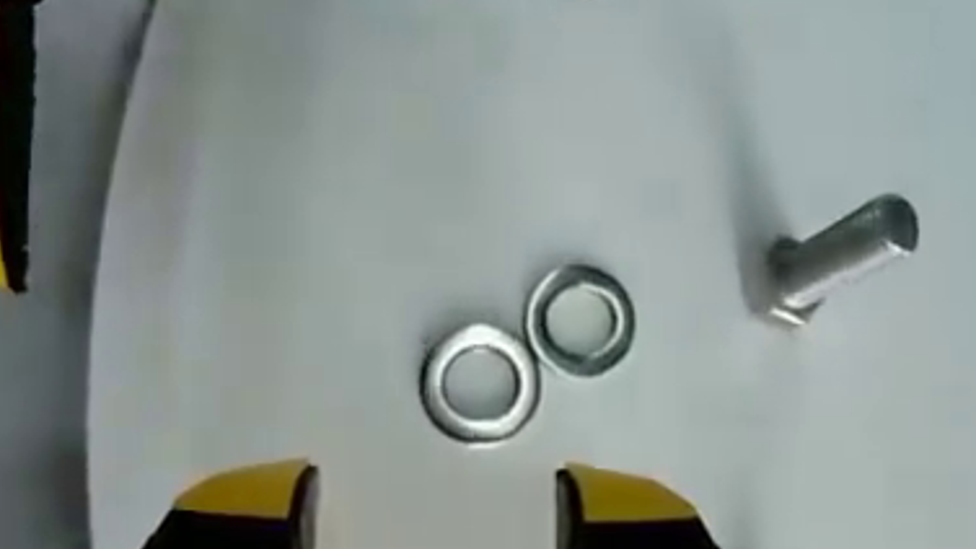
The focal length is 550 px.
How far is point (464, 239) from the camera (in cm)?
17.2
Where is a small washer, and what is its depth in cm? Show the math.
Position in the image: (485, 337)
Edges: (481, 324), (481, 444)
Apparent span = 444 - 324 = 120 px
Physical span ≈ 3.6 cm
Depth = focal length × physical span / apparent span = 550 × 3.6 / 120 = 16.5 cm
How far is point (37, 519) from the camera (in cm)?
13.8
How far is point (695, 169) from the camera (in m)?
0.178
